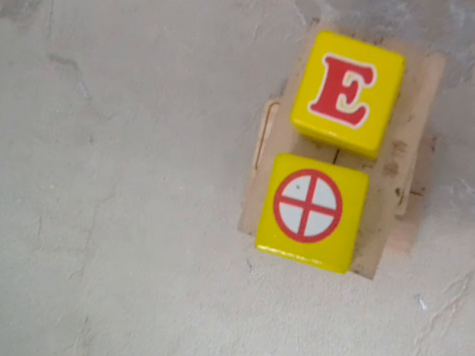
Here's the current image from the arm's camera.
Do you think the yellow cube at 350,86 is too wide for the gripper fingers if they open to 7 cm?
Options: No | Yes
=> No
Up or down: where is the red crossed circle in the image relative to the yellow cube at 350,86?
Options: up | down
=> down
